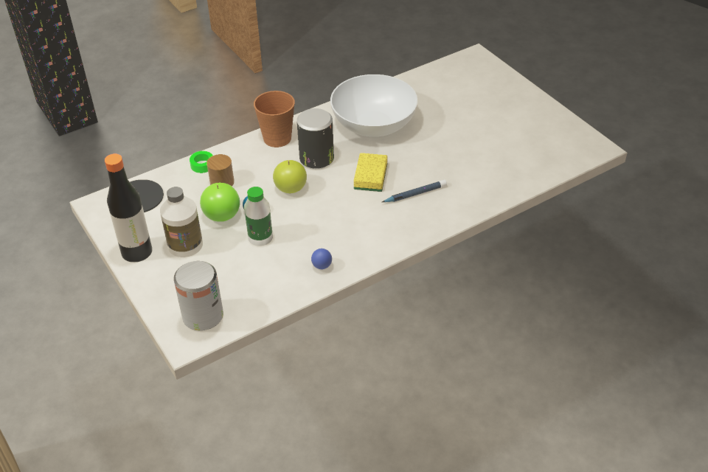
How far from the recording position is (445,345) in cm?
248.3

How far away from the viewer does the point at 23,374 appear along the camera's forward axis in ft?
7.982

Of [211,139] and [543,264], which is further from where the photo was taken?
[211,139]

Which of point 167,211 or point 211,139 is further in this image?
point 211,139

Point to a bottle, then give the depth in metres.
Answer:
(127, 213), 1.664 metres

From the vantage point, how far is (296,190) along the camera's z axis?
186.2 centimetres

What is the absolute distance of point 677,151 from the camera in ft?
10.030

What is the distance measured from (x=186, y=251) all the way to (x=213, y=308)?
0.194 metres

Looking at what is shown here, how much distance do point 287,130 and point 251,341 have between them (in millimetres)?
534

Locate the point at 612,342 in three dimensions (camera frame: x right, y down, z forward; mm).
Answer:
(702, 289, 2482)

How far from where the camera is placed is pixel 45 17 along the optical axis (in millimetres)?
2870

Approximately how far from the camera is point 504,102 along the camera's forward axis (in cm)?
210.1

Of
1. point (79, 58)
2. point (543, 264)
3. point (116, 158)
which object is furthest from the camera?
point (79, 58)

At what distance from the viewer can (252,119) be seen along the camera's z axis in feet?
10.552

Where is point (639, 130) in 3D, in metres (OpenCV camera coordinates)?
(0.980, -0.364, 3.142)

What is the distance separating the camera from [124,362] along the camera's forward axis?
2.456m

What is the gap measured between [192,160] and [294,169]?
0.796ft

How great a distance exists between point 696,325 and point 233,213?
4.639 ft

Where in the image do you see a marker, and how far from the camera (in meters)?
[416,191], 1.867 meters
